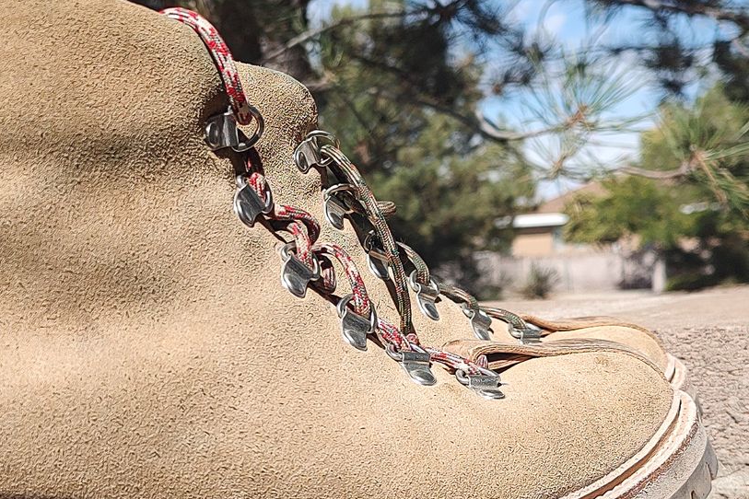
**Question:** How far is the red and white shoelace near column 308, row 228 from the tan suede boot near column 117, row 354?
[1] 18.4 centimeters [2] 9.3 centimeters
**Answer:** 2

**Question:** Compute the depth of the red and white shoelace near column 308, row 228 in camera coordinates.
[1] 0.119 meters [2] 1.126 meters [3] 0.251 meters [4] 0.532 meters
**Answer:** 4

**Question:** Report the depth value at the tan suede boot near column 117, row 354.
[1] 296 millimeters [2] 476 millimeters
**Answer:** 2

